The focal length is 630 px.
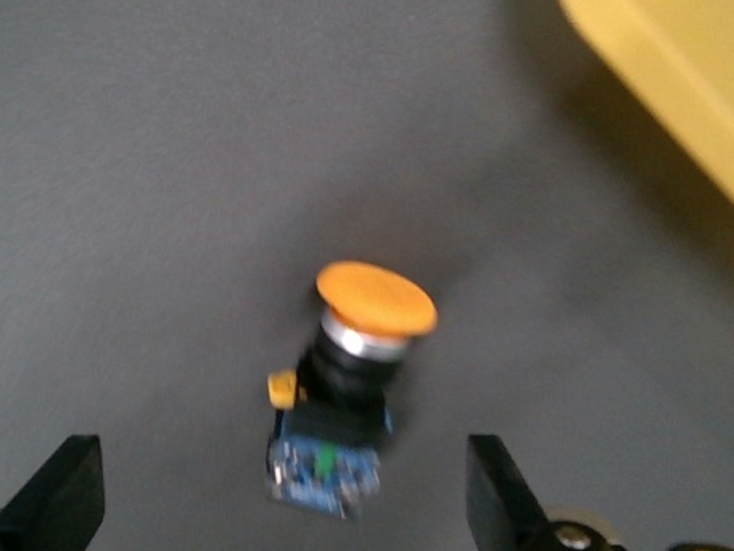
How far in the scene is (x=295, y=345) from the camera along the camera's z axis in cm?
22.3

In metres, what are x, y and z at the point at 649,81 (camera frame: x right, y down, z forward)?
(0.077, -0.053, 0.173)

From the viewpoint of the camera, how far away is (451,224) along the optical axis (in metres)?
0.215

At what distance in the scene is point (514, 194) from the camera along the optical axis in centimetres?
21.4

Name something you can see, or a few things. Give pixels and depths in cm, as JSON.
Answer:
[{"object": "yellow-capped button", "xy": [350, 389], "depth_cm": 20.4}]

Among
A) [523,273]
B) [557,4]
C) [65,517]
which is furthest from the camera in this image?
[523,273]

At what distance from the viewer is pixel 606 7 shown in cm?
16.5

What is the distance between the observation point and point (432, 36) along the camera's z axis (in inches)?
7.68

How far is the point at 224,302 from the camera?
0.216 meters

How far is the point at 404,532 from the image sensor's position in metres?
0.250

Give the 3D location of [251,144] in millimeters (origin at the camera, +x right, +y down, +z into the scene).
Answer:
(-38, -43, 200)

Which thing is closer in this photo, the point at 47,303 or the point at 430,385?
the point at 47,303

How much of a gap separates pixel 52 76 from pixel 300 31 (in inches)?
3.17

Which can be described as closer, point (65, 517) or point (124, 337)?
point (65, 517)

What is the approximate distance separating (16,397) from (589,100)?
0.734 ft

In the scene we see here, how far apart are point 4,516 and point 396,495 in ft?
0.519

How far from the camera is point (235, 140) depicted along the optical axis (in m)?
0.199
